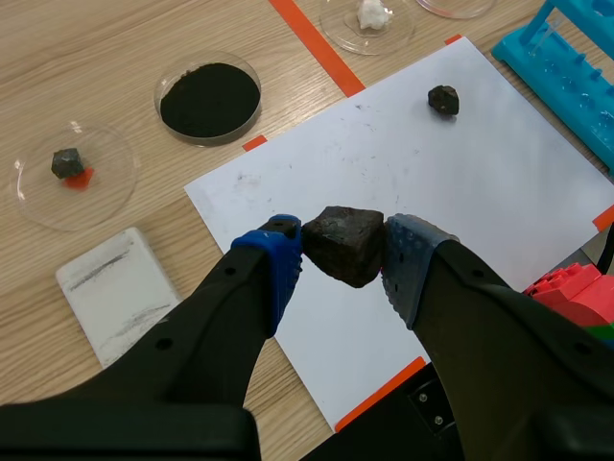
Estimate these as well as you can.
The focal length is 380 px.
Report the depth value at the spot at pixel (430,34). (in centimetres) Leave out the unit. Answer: 36.0
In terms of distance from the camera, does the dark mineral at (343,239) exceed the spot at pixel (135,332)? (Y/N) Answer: N
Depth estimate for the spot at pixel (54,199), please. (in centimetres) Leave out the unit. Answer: 28.7
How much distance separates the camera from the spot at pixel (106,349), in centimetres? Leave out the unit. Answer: 24.2
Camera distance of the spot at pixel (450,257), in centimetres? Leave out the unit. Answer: 10.0
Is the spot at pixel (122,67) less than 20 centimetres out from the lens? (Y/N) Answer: N
